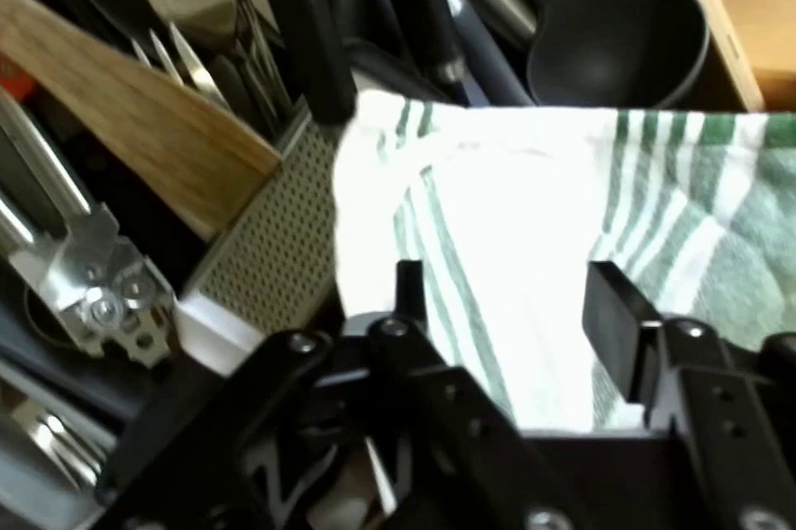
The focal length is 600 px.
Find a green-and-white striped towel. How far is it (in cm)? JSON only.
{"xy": [745, 208], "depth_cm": 20.4}
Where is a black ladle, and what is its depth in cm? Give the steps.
Position in the image: (617, 52)
Edges: (538, 21), (705, 25)
Apparent size = √((705 − 538)² + (25 − 21)²) = 167 px
True size ≈ 7.4 cm
Distance from the camera = focal length × true size ÷ apparent size = 600 × 7.4 ÷ 167 = 26.6 cm
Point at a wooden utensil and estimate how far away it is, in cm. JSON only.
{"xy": [196, 154], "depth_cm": 26.8}
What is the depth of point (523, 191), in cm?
21.0
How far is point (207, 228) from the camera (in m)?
0.290
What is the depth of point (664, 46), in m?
0.274
